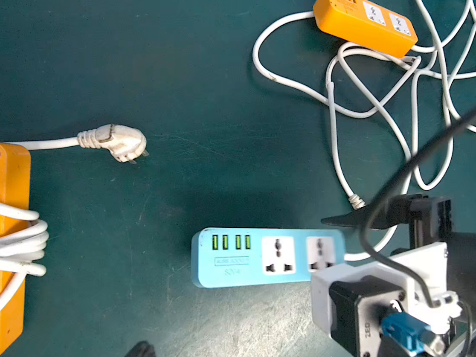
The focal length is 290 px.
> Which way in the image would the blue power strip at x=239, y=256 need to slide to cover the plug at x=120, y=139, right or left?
Left.
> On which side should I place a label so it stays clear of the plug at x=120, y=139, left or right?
Right.
